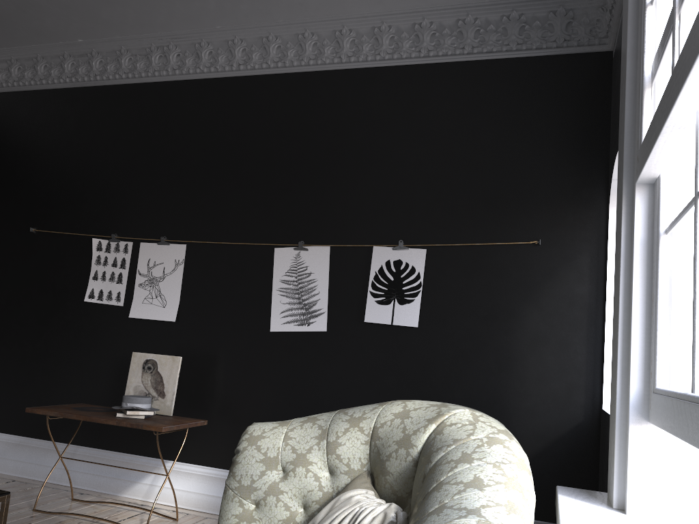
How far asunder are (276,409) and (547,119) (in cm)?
290

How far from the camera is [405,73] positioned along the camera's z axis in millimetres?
4650

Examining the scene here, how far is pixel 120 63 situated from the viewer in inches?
214

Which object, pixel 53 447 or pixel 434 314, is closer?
pixel 434 314

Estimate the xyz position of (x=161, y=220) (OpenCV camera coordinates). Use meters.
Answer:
(-1.60, -0.46, 5.14)

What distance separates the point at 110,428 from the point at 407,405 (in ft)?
11.3

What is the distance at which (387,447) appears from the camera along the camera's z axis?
232 centimetres

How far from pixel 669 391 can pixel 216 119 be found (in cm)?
440

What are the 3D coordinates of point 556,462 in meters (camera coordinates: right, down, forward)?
(1.35, 1.23, 3.93)

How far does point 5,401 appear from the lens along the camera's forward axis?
5.38 metres

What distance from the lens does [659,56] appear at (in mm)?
1688

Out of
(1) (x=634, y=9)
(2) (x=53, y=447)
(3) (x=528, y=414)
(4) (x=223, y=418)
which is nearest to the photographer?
(1) (x=634, y=9)

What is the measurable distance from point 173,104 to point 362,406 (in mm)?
3714

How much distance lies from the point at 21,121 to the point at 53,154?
56 cm

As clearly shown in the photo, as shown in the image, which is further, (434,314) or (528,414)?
(434,314)

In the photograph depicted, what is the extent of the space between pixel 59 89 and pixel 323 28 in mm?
2690

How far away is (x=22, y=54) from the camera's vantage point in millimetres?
5801

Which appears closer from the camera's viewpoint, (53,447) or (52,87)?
(53,447)

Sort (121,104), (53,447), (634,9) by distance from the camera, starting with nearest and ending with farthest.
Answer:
(634,9), (53,447), (121,104)

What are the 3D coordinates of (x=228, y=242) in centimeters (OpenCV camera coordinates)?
(-98, -26, 492)

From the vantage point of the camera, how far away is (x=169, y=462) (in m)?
4.79

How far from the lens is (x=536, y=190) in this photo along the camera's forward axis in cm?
422

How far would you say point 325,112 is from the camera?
15.8ft
